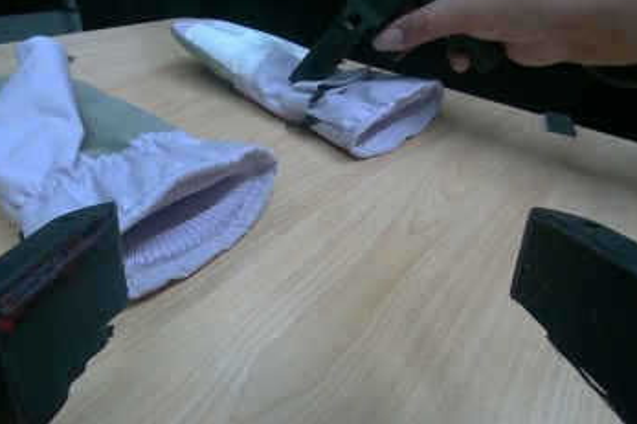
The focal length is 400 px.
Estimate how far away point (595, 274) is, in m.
0.071
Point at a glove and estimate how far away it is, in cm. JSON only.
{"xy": [368, 109], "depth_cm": 27.0}
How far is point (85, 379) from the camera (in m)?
0.133
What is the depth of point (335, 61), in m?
0.301
